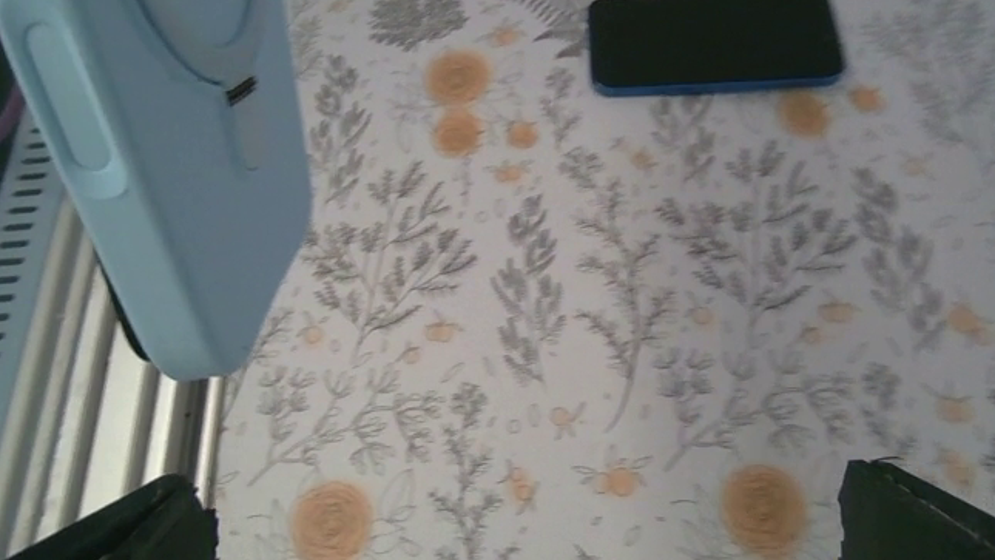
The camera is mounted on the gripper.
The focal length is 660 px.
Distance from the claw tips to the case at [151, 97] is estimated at 8.0 cm.
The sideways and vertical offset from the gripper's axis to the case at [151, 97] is 5.5 cm to the left and 5.4 cm up.
